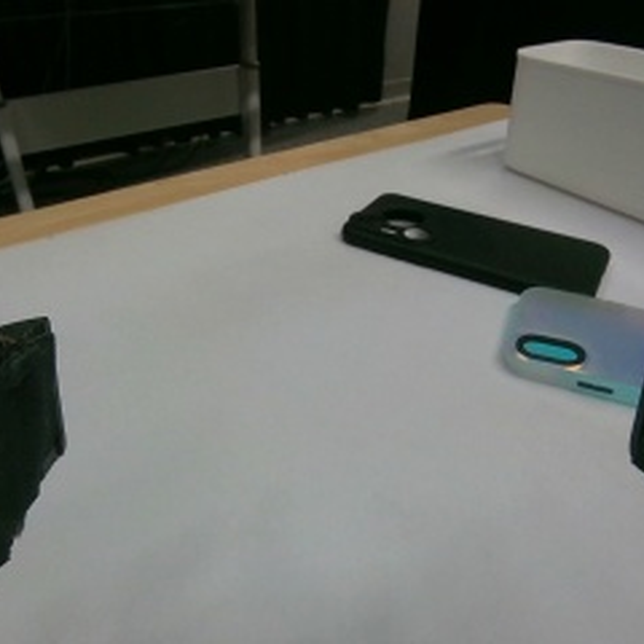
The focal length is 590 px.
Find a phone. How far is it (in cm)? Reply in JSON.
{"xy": [511, 256], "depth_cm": 36.7}
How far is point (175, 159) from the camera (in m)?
2.222
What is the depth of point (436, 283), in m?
0.360
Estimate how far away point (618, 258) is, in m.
0.386
